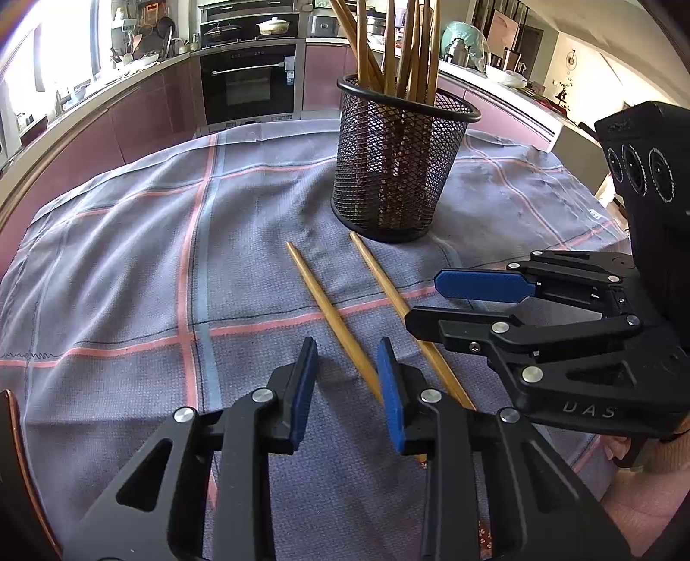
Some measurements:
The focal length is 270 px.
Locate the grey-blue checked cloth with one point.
(x=129, y=267)

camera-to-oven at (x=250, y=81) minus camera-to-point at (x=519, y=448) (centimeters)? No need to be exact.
About 151 centimetres.

